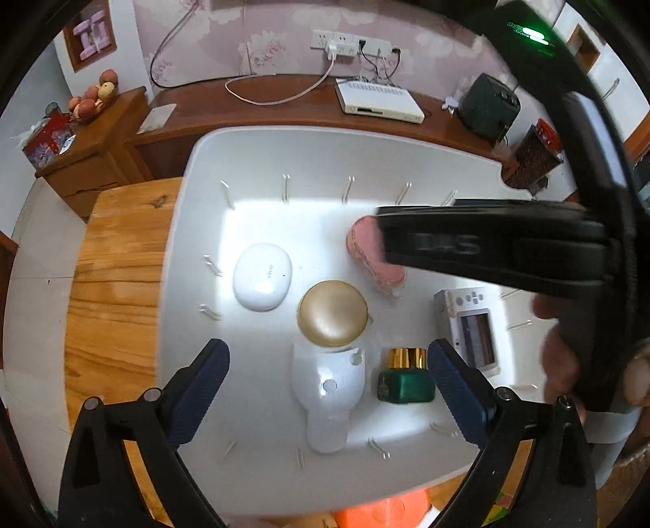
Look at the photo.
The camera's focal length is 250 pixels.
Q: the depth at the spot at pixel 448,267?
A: Approximately 2.8 inches.
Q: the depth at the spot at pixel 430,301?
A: Approximately 8.6 inches.
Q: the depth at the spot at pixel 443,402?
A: Approximately 7.2 inches.
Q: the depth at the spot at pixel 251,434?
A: Approximately 6.1 inches.
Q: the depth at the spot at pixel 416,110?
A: Approximately 30.4 inches.
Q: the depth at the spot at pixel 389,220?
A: Approximately 3.5 inches.
